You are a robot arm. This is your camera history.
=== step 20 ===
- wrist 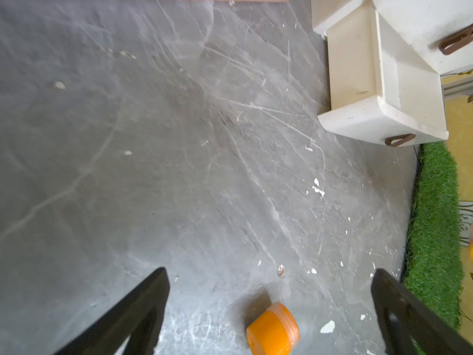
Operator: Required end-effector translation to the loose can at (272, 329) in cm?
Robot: Looks like 0.4 centimeters to the right, 10.1 centimeters down and 3.1 centimeters forward.
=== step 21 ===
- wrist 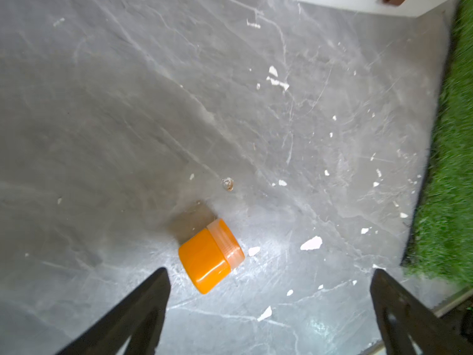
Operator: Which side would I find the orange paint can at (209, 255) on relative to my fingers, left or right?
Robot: Going by the photo, left.
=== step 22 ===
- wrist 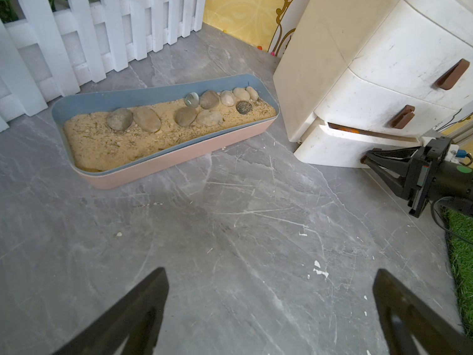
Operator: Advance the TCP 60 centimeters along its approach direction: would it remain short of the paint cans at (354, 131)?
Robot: No
